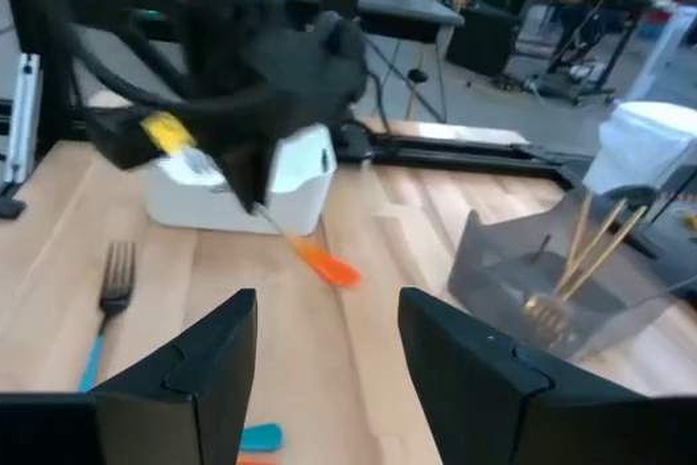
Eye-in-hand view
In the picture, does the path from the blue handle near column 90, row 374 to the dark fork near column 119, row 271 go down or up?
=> up
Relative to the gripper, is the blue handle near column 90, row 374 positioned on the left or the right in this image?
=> left
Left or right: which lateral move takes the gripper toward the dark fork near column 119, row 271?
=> left
